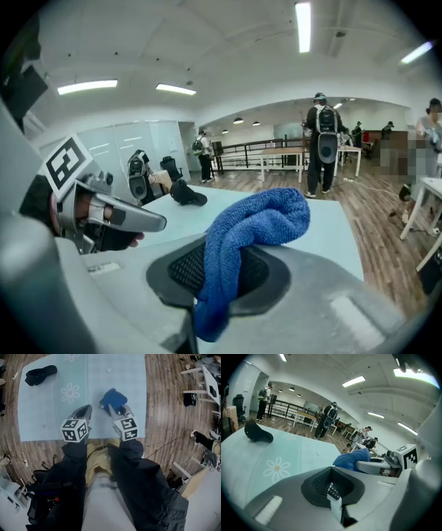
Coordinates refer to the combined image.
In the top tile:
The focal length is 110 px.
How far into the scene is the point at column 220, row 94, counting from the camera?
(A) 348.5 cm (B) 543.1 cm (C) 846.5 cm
A
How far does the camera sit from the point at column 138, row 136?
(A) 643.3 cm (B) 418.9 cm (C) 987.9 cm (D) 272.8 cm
D
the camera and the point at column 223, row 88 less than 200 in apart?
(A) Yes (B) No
A
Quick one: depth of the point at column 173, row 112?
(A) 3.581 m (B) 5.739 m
A
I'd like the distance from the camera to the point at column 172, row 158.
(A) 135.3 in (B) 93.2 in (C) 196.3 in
A
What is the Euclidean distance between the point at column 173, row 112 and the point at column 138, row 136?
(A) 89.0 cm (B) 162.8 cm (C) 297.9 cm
B
